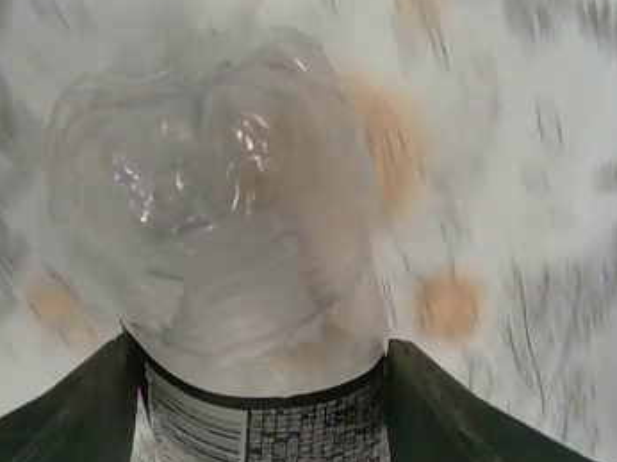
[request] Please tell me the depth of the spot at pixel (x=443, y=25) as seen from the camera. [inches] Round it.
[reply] 7
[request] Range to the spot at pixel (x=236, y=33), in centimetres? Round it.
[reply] 16
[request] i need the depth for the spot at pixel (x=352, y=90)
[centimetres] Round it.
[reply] 17
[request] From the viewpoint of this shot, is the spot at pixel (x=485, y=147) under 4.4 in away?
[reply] No.
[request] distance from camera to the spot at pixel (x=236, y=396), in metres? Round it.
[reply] 0.13
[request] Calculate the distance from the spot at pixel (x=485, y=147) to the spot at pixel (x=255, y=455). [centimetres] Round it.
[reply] 10
